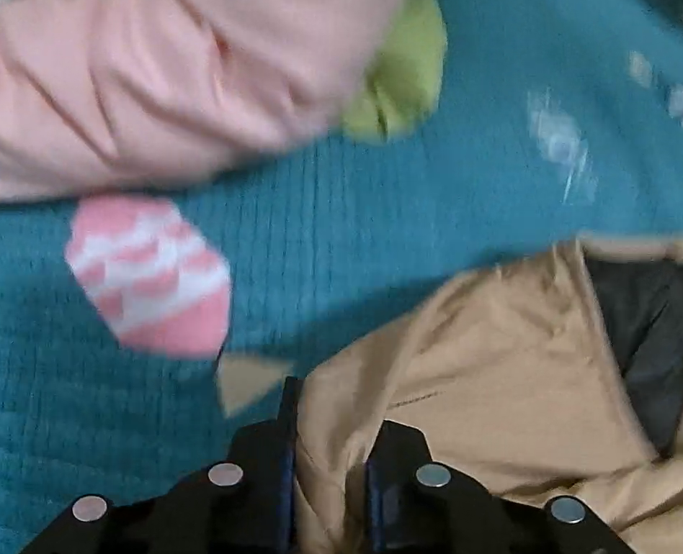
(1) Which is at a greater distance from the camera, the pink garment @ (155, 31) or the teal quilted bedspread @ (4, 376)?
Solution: The teal quilted bedspread.
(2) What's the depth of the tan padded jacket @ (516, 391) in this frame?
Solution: Approximately 14.9 centimeters.
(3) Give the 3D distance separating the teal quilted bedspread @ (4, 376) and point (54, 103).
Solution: Approximately 12.6 centimeters.
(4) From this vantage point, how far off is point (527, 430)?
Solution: Approximately 14.3 centimeters.
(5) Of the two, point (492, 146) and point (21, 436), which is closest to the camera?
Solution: Point (21, 436).
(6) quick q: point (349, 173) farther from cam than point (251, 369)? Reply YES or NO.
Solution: YES.
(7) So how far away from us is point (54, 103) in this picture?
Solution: Approximately 13.6 centimeters.
